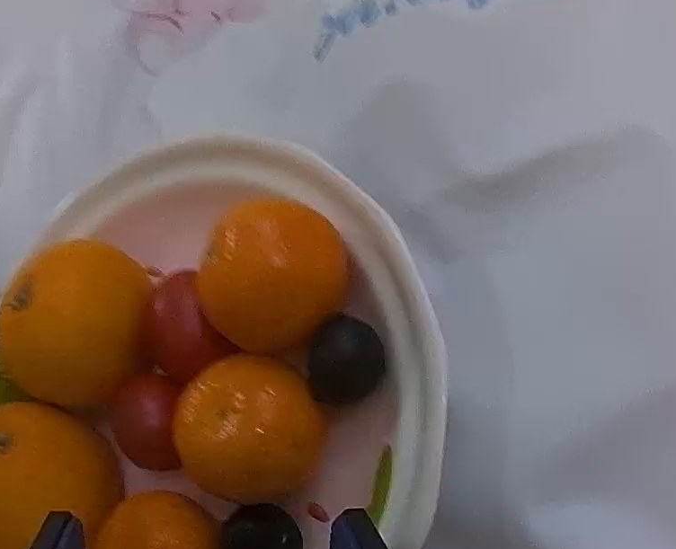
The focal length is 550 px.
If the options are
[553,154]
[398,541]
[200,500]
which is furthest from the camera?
[200,500]

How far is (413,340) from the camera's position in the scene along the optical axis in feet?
0.446

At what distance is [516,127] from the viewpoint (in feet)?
0.486

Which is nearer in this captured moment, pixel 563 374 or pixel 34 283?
pixel 563 374

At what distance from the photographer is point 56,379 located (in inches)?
6.33

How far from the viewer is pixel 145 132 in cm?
22.3

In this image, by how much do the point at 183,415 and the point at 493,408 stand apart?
8.3cm

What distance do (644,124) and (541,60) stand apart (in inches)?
1.39

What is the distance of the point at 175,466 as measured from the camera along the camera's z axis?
162mm

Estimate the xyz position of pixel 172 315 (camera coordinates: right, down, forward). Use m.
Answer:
(-0.052, 0.012, 0.167)

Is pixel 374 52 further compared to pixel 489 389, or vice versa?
pixel 374 52

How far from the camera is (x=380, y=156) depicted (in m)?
0.165

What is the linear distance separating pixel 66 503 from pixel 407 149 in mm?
152

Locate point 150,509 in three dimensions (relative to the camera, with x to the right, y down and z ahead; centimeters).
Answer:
(-5.4, 6.9, 14.5)

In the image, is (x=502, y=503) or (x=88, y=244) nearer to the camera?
(x=502, y=503)

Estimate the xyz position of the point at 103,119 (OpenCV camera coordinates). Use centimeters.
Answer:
(-10.1, -7.4, 23.0)

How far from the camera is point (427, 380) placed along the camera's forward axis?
0.130m

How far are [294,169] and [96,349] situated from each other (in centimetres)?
8.4

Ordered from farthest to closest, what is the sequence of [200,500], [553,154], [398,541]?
[200,500] → [553,154] → [398,541]

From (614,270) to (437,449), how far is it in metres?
0.064

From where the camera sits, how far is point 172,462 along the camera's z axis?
0.525ft

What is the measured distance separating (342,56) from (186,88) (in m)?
0.076

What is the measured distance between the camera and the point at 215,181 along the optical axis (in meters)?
0.185
